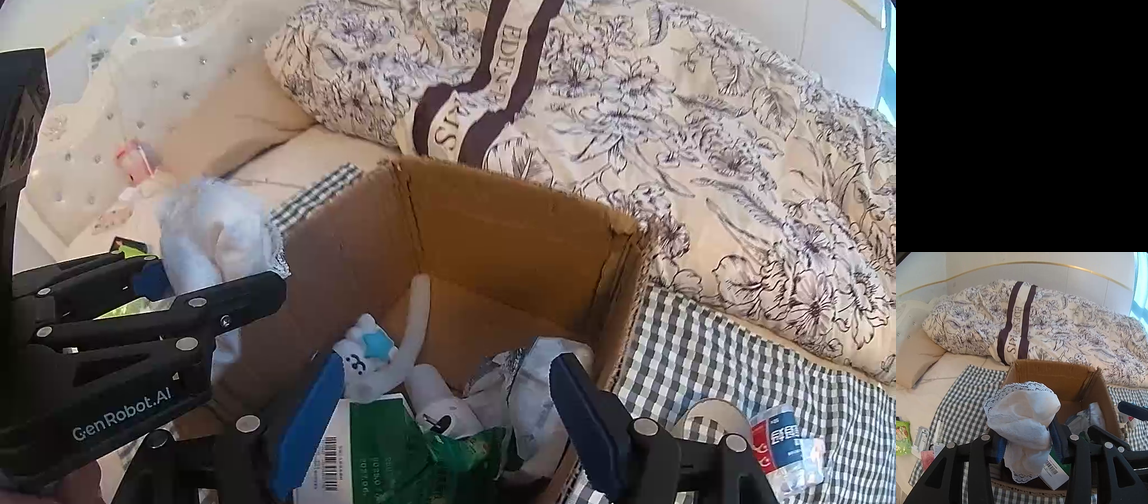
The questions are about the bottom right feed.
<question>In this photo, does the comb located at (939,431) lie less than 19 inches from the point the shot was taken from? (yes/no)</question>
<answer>Yes</answer>
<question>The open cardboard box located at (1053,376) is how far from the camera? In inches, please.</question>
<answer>11.9 inches</answer>
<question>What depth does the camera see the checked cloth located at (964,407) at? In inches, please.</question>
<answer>13.7 inches</answer>
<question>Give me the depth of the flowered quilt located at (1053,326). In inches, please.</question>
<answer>22.1 inches</answer>
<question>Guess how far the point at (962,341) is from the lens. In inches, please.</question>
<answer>19.0 inches</answer>
